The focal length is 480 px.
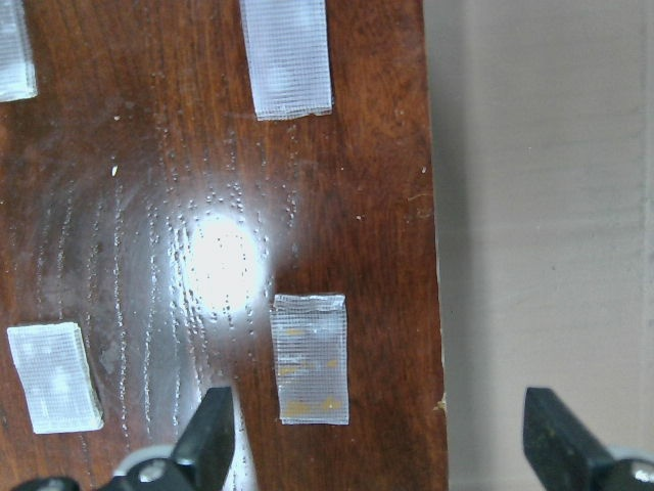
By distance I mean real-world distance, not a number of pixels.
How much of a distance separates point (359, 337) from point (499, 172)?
0.234 meters

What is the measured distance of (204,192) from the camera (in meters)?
0.194

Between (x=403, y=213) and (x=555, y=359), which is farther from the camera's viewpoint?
(x=555, y=359)

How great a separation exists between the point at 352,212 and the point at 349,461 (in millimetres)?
111

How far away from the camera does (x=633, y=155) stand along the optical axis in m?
0.372

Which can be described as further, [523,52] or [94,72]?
[523,52]

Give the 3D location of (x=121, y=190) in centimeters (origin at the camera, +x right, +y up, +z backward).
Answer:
(-8.8, 2.2, -19.6)

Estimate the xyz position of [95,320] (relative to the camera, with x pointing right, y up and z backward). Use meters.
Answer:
(-0.103, -0.033, -0.205)

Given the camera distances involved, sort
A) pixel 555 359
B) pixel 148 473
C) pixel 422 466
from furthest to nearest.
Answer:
pixel 555 359 > pixel 422 466 > pixel 148 473

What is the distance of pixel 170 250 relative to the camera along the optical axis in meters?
0.199

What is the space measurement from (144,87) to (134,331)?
10.2cm

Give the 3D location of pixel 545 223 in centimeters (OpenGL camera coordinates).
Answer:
(16.8, 1.7, -38.4)

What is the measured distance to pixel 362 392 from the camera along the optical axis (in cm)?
20.5

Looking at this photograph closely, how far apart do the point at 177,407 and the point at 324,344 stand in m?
0.072

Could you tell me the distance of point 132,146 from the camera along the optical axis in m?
0.192

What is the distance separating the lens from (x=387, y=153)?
0.616 ft

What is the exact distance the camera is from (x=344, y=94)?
0.185 meters

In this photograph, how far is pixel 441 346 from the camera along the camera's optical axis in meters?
0.201

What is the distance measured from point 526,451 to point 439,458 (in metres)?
0.083

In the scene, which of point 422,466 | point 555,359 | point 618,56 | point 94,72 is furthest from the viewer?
point 555,359

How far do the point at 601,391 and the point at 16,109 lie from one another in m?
0.456

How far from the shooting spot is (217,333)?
20.5 centimetres

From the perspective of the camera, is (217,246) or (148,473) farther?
(217,246)
